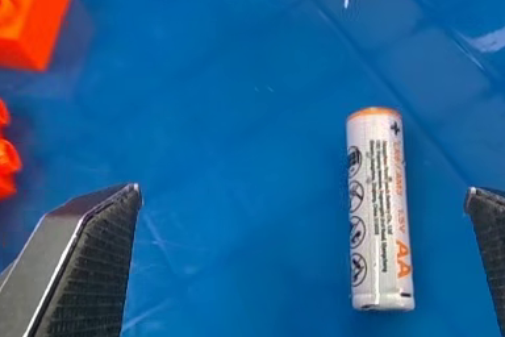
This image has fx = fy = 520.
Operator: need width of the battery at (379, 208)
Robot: 13 mm.
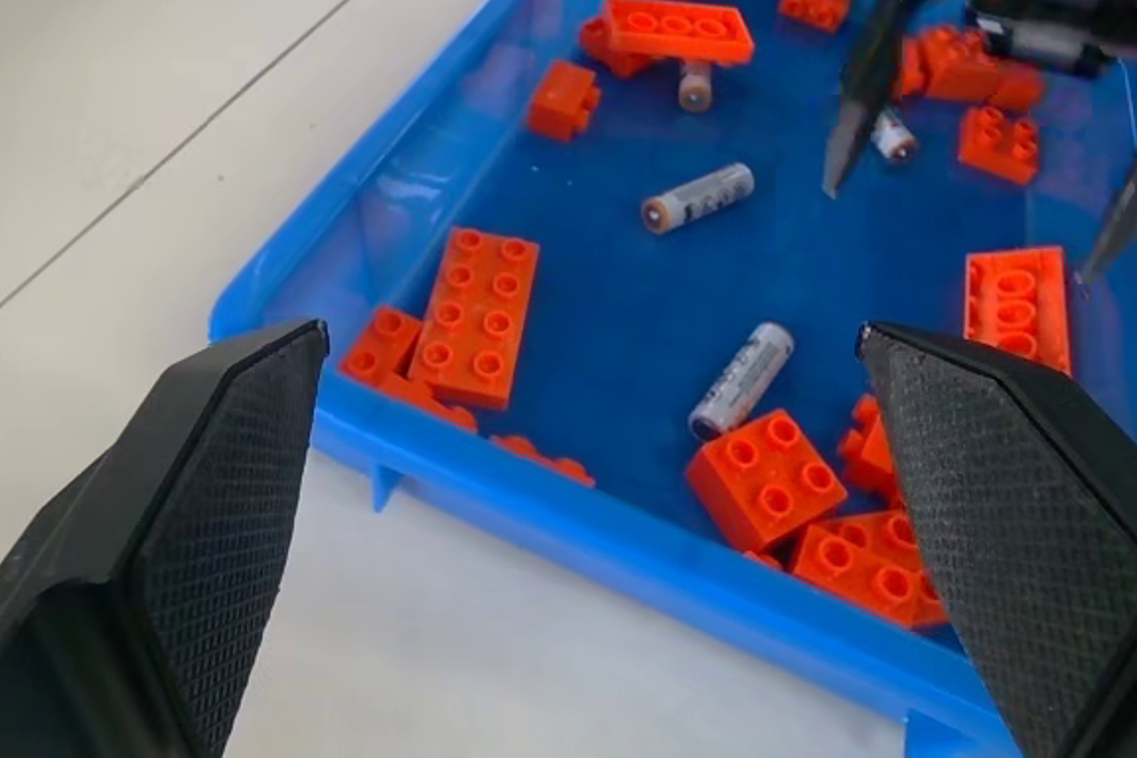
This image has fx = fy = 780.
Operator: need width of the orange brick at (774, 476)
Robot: 34 mm.
